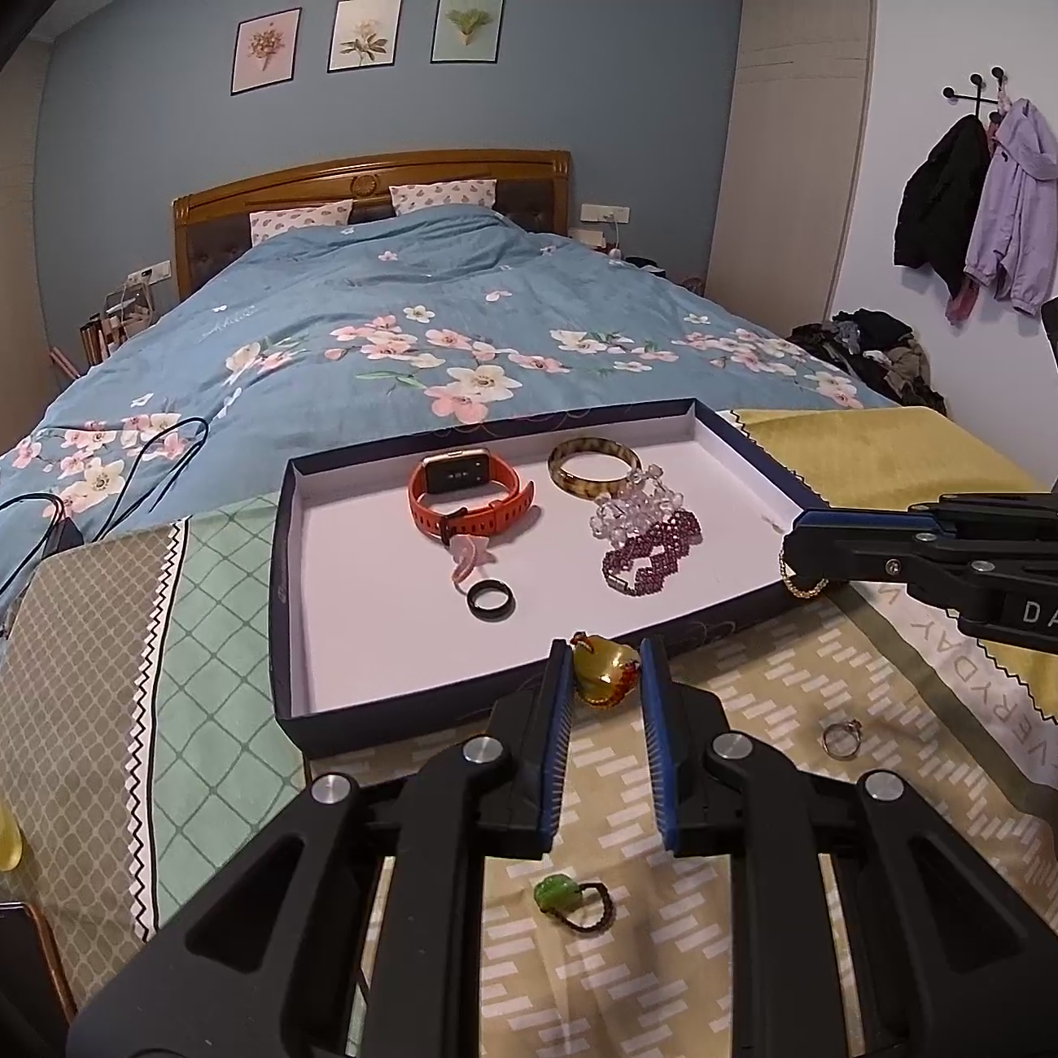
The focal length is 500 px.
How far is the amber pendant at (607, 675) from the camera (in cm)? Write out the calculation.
Real size: about 1.8 cm
Endpoints: (603, 638), (611, 706)
Size in pixels = sqrt((611 - 603)^2 + (706 - 638)^2) = 68 px
Distance from the camera = focal length * real size / size in pixels = 500 * 1.8 / 68 = 13.2 cm
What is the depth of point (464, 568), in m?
0.249
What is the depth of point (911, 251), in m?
1.305
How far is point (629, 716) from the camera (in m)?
0.199
